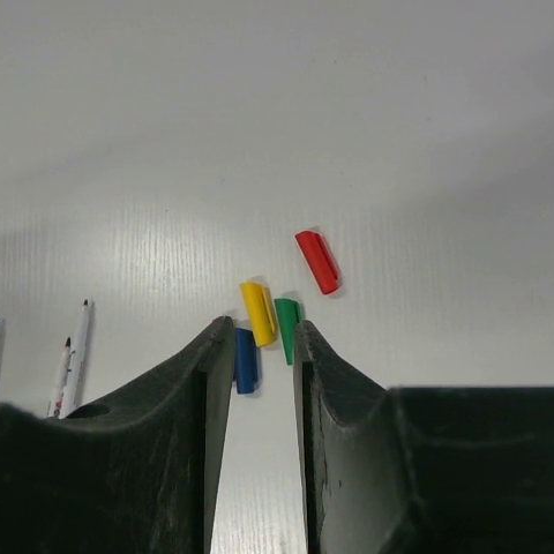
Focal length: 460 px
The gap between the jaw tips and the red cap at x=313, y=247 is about 13.8 centimetres.
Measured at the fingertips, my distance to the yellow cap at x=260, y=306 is 13.6 centimetres.
